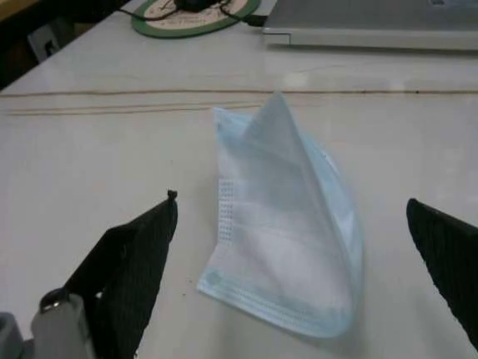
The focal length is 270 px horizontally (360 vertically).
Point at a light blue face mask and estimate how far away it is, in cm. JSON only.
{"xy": [287, 242], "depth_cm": 16.4}
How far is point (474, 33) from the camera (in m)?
0.263
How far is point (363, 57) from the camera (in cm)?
29.0
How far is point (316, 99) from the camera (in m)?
0.252
